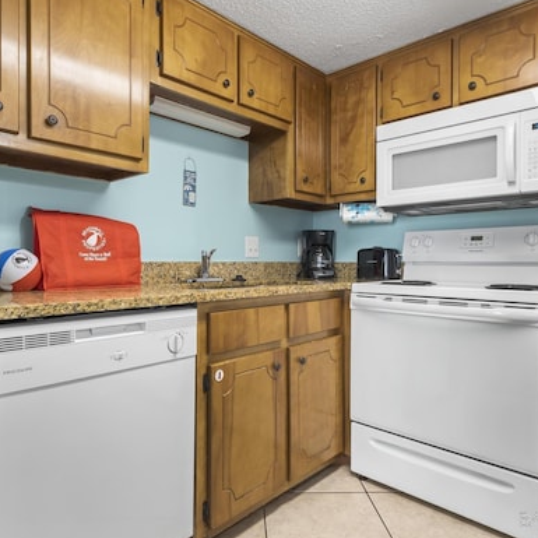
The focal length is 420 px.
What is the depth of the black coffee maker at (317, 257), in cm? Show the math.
Endpoints: (317, 229), (317, 279)
Physical size: about 31.9 cm
Apparent size = 279 - 229 = 50 px
Distance from the camera = focal length * physical size / apparent size = 420 * 31.9 / 50 = 268.0 cm
